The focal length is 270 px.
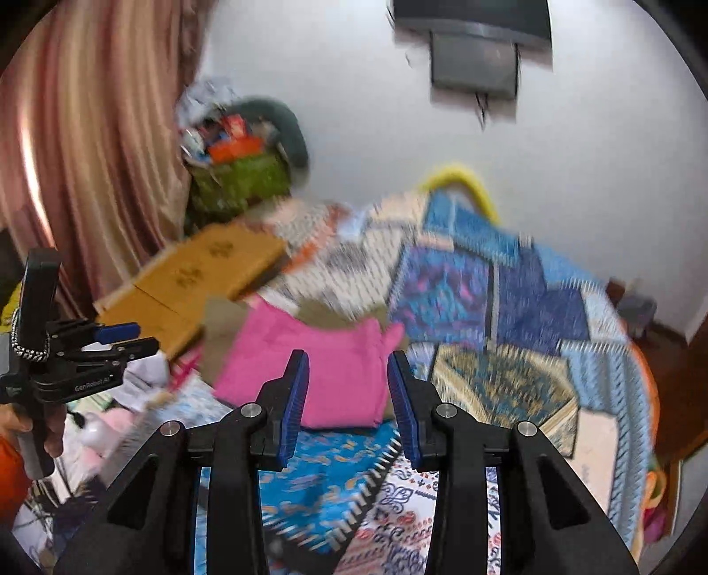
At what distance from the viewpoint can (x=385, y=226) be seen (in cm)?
61.1

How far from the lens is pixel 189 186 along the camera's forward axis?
4.344ft

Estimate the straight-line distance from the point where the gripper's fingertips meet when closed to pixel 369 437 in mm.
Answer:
179

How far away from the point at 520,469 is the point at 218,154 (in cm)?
150.1

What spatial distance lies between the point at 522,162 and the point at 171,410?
1.501 metres

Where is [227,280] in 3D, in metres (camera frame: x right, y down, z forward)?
(-0.276, -0.029, 0.597)

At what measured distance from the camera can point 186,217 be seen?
1.410 meters

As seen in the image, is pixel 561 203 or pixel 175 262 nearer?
pixel 175 262

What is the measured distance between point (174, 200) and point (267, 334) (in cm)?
139.9

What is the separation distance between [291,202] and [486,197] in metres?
0.941

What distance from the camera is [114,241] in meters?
1.036

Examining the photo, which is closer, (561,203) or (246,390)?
(246,390)

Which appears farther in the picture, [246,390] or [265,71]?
[265,71]

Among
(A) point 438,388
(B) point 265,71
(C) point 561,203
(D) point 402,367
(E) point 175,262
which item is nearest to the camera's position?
(D) point 402,367

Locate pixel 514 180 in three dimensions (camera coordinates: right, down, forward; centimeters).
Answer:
(81.6, -54.7, 105.9)

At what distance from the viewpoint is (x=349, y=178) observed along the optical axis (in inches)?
57.09

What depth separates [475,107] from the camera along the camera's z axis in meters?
0.935

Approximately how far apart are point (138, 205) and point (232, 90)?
96.7 centimetres

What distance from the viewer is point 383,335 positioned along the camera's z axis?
1.137 feet

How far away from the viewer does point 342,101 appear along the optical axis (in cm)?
117.7

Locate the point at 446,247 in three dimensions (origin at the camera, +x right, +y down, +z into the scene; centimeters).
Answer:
(21.1, -9.7, 54.5)

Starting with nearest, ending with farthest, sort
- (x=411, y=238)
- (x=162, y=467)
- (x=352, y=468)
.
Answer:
(x=162, y=467), (x=352, y=468), (x=411, y=238)

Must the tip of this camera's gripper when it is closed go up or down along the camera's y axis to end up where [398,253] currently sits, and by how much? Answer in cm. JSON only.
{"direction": "up", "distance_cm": 12.0}

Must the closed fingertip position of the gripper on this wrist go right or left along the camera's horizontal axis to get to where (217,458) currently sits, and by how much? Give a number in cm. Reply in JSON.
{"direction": "left", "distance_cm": 3.4}

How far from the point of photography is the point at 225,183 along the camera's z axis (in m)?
1.259

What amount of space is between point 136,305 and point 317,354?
0.513m

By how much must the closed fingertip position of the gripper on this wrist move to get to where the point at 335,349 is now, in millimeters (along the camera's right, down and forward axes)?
(-15, 38, 229)
